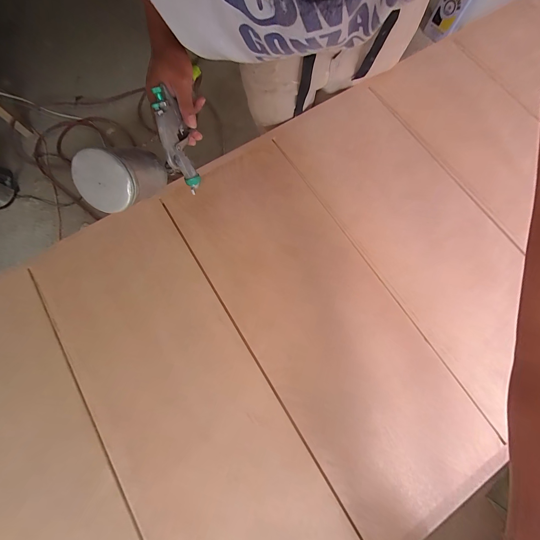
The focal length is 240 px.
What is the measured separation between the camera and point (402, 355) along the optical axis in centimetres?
46.1

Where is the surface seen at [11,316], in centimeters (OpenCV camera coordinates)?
(-55.5, 10.0, 51.9)

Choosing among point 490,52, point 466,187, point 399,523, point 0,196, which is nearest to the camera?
point 399,523

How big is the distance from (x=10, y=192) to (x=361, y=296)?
177.2cm

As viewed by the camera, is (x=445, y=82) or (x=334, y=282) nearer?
(x=334, y=282)

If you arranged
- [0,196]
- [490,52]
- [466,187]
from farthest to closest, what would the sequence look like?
[0,196] > [490,52] > [466,187]

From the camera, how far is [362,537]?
1.277 ft

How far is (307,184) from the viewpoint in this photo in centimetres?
54.0

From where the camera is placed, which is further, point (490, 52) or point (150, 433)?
point (490, 52)

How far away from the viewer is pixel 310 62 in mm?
494

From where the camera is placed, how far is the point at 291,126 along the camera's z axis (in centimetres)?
58.8

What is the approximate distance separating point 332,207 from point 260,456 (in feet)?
1.646

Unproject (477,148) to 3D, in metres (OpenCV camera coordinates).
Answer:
(0.487, -0.287, 0.568)

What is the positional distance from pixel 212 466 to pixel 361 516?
0.260 m

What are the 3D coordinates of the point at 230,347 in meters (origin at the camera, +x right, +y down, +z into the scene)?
(-0.076, 0.147, 0.462)

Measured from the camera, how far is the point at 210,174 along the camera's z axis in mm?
547

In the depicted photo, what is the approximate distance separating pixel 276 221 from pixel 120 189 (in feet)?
0.967

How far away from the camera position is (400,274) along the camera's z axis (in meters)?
0.505

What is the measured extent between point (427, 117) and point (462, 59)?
21.4 cm

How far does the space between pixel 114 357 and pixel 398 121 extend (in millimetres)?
815

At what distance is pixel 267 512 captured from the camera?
0.399 m

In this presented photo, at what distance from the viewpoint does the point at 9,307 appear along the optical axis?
0.516 metres

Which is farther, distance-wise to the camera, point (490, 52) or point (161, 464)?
point (490, 52)
